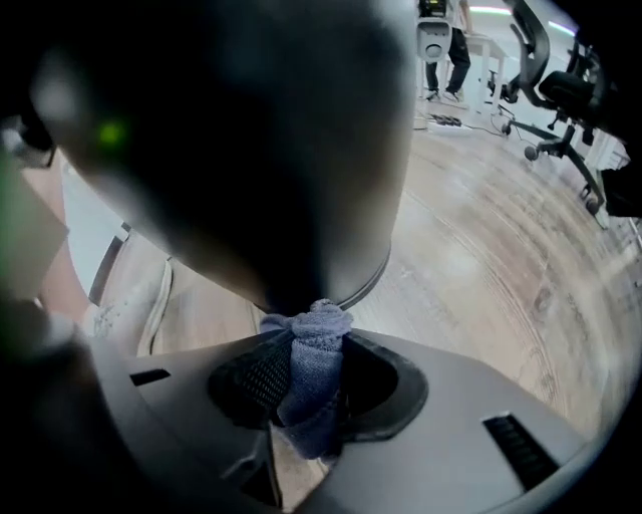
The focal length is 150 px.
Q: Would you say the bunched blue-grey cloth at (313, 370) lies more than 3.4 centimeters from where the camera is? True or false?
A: True.
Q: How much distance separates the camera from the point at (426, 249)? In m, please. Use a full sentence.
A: The z-distance from the camera to the point at (426, 249) is 0.166 meters.
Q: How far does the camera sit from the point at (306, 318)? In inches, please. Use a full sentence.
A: The distance between the lens and the point at (306, 318) is 3.8 inches.
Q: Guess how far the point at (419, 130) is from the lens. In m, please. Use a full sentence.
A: From the lens, the point at (419, 130) is about 0.392 meters away.
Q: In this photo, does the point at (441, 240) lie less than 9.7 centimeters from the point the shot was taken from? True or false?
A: False.
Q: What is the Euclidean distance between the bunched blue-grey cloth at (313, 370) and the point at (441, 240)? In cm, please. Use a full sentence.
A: The estimated distance from the point at (441, 240) to the bunched blue-grey cloth at (313, 370) is 20.7 centimeters.
